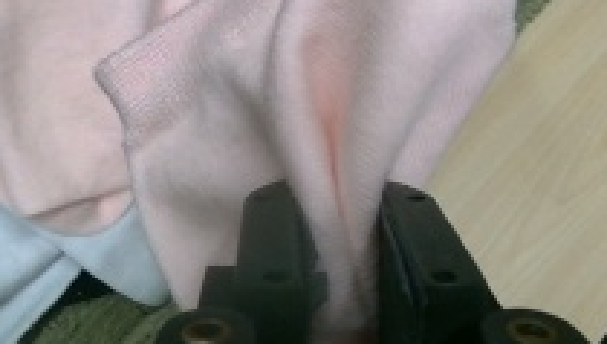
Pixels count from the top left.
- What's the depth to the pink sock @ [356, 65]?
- Approximately 10.0 cm.
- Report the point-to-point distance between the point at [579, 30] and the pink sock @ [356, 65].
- Approximately 28.9 cm.
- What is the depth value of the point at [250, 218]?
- Approximately 9.7 cm.
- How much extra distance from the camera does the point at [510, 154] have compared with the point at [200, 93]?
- Approximately 19.9 cm.
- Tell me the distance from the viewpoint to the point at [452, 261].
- Approximately 8.3 cm.
